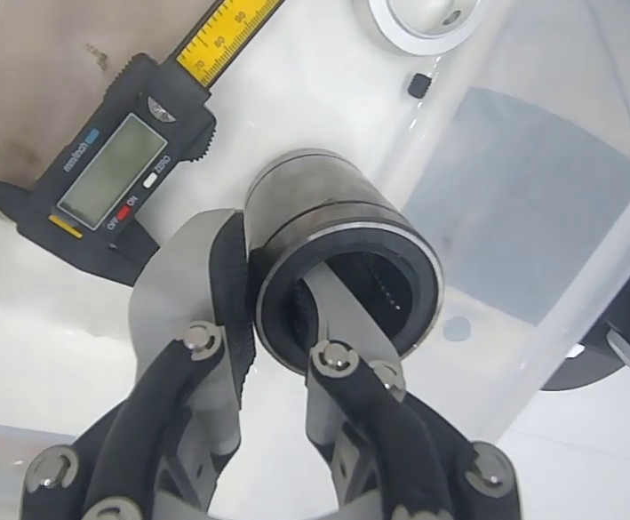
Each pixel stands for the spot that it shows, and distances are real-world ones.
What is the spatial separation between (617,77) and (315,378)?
20.3cm

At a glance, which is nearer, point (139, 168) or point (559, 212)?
point (139, 168)

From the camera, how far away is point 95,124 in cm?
12.1

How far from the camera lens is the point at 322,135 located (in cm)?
16.7

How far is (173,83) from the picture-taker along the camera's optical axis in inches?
4.85

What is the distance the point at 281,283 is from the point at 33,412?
0.151 metres

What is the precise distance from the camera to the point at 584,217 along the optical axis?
0.227 metres

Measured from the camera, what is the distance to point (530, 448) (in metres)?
1.452

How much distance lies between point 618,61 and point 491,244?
0.096 meters

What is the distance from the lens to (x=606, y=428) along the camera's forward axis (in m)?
1.543

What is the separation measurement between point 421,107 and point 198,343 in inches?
5.28

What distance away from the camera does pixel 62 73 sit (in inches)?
5.07

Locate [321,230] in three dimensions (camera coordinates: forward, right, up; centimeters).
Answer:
(11.1, 0.2, 0.8)

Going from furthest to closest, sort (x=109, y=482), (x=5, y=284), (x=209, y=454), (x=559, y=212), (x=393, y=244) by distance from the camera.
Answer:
1. (x=559, y=212)
2. (x=5, y=284)
3. (x=393, y=244)
4. (x=209, y=454)
5. (x=109, y=482)

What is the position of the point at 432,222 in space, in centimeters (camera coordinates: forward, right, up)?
(20.0, 5.3, 1.7)

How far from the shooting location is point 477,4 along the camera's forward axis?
0.157 meters

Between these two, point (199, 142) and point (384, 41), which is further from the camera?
point (384, 41)

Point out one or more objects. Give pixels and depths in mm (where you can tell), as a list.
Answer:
- tiny black screw (418,88): 168 mm
- steel cylindrical bearing (341,257)
